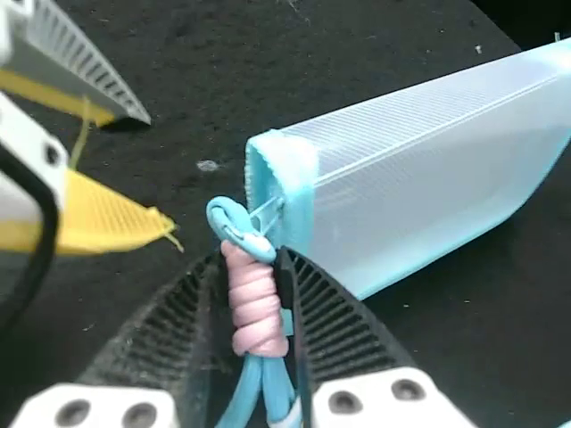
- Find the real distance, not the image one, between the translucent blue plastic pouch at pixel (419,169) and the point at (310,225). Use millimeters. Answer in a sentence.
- The vector from the translucent blue plastic pouch at pixel (419,169) to the point at (310,225) has a length of 60 mm.
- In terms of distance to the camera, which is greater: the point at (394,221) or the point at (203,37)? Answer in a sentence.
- Between the point at (394,221) and the point at (203,37), the one lying at greater depth is the point at (203,37).
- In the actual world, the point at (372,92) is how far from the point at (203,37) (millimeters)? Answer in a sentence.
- The direct distance between the point at (372,92) and the point at (203,37) works out to 142 mm.
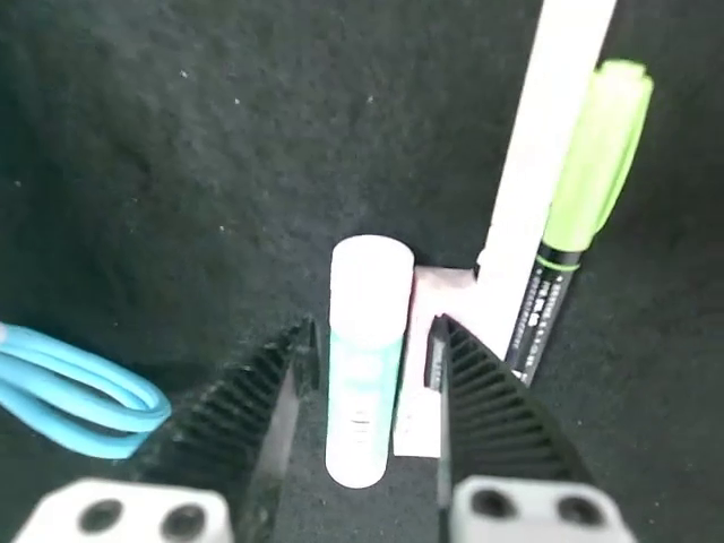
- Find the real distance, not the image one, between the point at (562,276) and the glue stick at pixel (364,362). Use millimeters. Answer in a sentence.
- The vector from the point at (562,276) to the glue stick at pixel (364,362) has a length of 55 mm.
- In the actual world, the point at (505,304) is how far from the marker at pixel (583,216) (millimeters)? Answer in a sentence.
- The direct distance between the point at (505,304) and the marker at pixel (583,216) works out to 31 mm.
